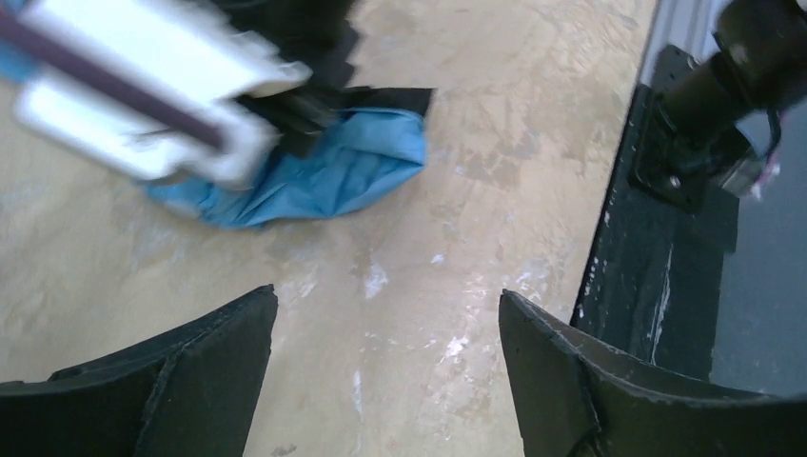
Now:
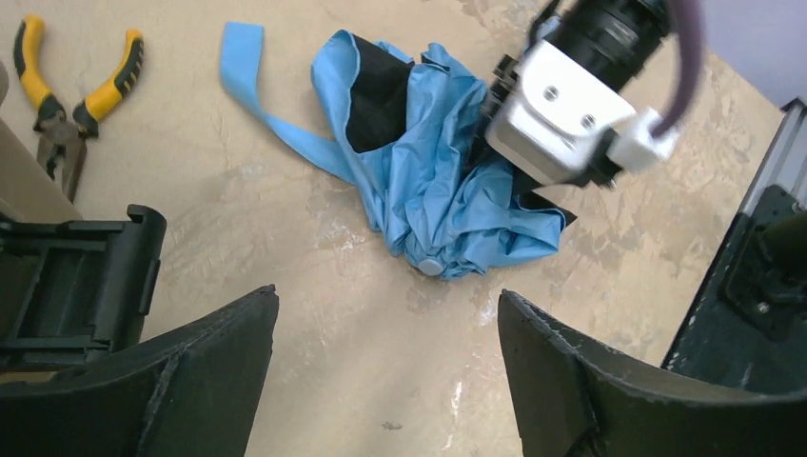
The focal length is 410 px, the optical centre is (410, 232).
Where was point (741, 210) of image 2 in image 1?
[640, 82]
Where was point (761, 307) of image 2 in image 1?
[673, 181]
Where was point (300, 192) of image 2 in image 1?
[96, 206]
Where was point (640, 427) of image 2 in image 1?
on the gripper
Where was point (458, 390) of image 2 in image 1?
[356, 381]
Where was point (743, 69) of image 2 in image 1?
out of view
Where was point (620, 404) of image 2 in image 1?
on the gripper
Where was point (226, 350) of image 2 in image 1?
on the gripper
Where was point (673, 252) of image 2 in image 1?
[575, 148]
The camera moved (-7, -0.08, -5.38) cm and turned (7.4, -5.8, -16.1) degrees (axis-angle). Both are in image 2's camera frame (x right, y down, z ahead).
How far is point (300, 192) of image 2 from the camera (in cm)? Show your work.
In image 1: (96, 206)
Lens distortion: small
Without the rotation = (96, 206) rotated by (-7.4, 5.8, 16.1) degrees = (171, 184)
Disparity in x = 171 - 300 = -129 px
Pixels from centre = 171 - 410 = -239 px
Depth = (focal length * move right - pixels from centre * move ahead) / disparity = (410 * (-7) - (-239) * (-5.38)) / (-129) = (-2870 - 1285.82) / (-129) = -4155.82 / (-129) = 32.2 cm
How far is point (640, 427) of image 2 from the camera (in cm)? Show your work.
In image 1: it moves with the camera, so can't triangulate
Depth ≈ 6.0 cm
